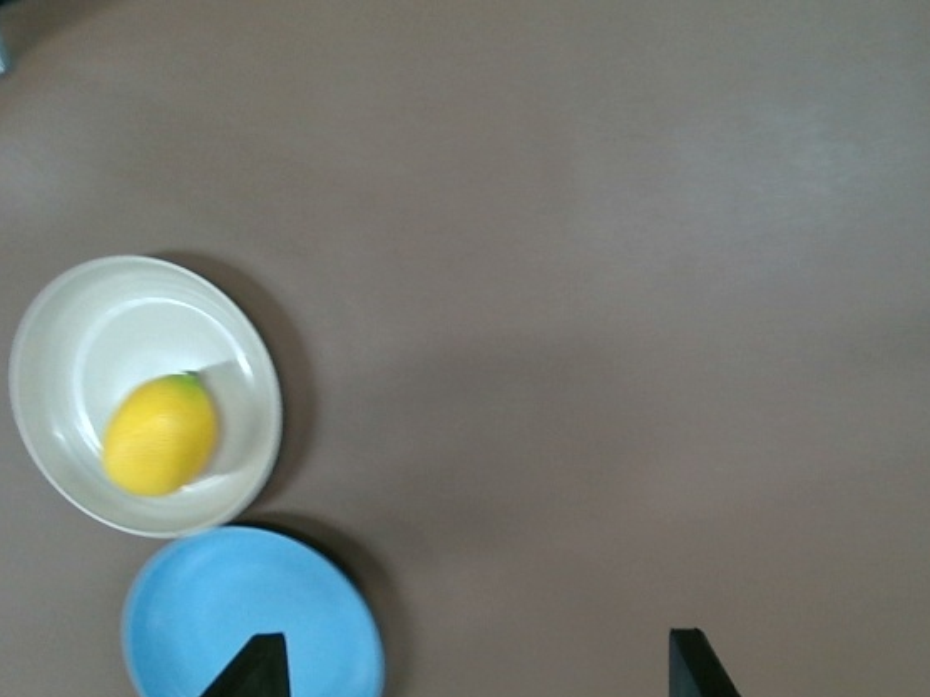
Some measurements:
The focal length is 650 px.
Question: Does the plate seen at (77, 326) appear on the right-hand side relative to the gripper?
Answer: No.

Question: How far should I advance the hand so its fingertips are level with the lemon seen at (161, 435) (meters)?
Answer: 0.257m.

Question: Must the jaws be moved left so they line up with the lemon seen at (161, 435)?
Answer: Yes.

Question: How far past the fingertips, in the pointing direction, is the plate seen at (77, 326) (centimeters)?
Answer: 29.7cm.

